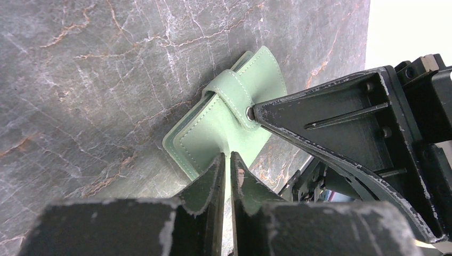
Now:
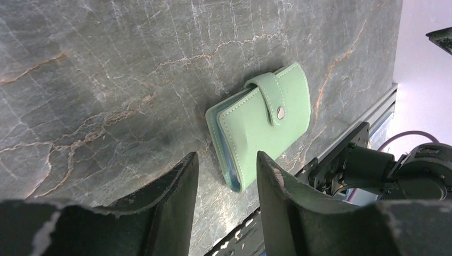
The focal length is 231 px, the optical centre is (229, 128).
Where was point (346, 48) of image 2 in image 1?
[322, 61]
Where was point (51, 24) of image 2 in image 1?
[9, 111]
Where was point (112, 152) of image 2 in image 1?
hidden
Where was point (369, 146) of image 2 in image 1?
hidden
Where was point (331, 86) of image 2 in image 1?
hidden
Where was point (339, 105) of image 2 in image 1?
hidden
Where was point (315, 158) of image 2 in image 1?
[297, 171]
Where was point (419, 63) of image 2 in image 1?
[386, 63]
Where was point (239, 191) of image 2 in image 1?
moved
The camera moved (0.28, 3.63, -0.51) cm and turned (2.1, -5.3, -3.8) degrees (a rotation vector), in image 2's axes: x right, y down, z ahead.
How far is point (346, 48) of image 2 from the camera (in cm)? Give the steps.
Match in image 1: (322, 61)
Lens distortion: small
Corrected for the turn = (322, 61) rotated by (-2.1, 5.3, 3.8) degrees = (351, 75)
Shift in y = 75 - 48 = 27 px
Pixels from centre = 75 - 128 = -53 px
Depth = (focal length * move down - pixels from centre * move ahead) / shift = (231 * 3.63 - (-53) * (-0.51)) / 27 = (838.53 - 27.03) / 27 = 811.5 / 27 = 30.1 cm
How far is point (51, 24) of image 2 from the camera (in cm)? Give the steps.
Match in image 1: (9, 111)
Lens distortion: small
Corrected for the turn = (9, 111) rotated by (-2.1, 5.3, 3.8) degrees = (48, 108)
Shift in y = 108 - 24 = 84 px
Pixels from centre = 108 - 128 = -20 px
Depth = (focal length * move down - pixels from centre * move ahead) / shift = (231 * 3.63 - (-20) * (-0.51)) / 84 = (838.53 - 10.2) / 84 = 828.33 / 84 = 9.9 cm
